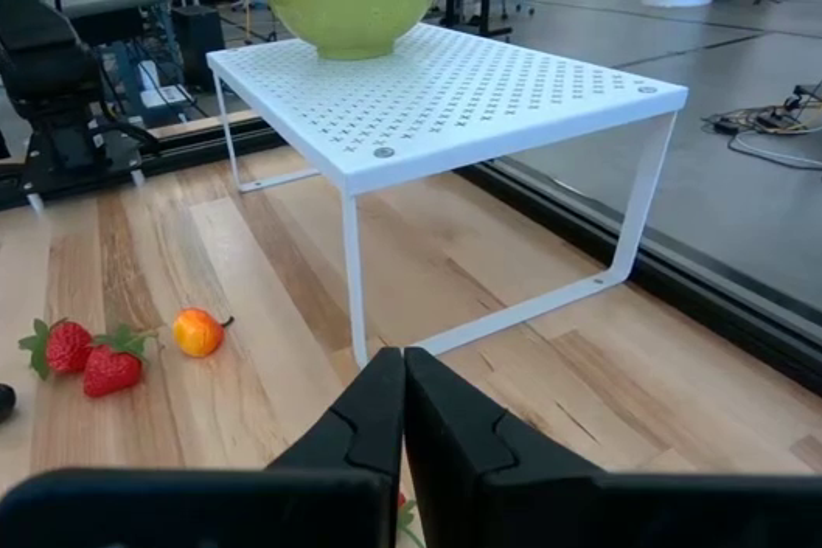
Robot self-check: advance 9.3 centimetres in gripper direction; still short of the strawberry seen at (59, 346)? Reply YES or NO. YES
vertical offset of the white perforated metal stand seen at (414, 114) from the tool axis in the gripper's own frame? up: 4.4 centimetres
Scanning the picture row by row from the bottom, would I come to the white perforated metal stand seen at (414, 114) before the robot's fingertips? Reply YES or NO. NO
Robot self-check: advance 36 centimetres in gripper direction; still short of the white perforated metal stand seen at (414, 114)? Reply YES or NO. NO
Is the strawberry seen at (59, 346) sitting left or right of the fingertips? left
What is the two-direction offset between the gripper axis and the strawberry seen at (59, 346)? left: 20.0 centimetres; down: 9.5 centimetres
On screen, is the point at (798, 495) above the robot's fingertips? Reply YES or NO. NO
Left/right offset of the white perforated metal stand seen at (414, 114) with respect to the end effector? right: 2.1 centimetres
